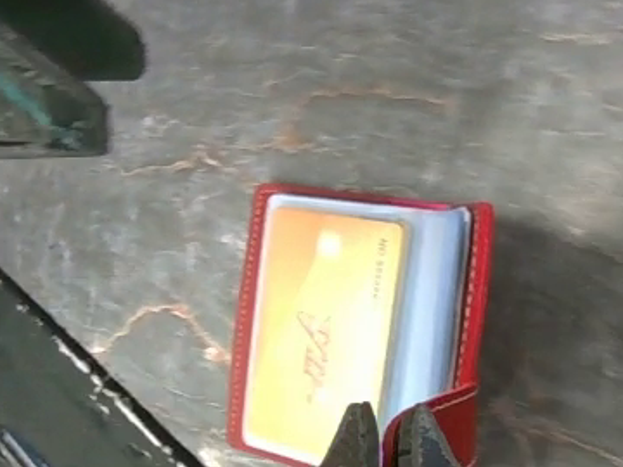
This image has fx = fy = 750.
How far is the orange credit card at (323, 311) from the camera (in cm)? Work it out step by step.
Actual span ≈ 8.9 cm
Endpoints: (302, 460), (338, 215)
Apparent span = sqrt((338 - 302)^2 + (460 - 215)^2) = 248 px
Depth = focal length * actual span / apparent span = 750 * 8.9 / 248 = 26.9 cm
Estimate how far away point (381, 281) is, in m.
0.250
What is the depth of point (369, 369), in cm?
25.5
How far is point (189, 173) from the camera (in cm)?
31.1
